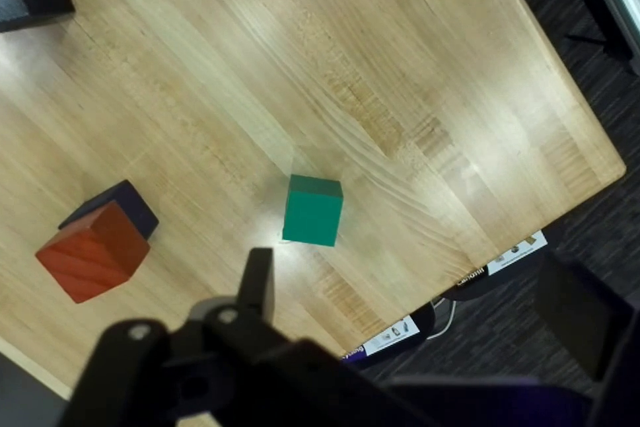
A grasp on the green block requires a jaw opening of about 0.044 m.
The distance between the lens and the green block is 0.387 m.
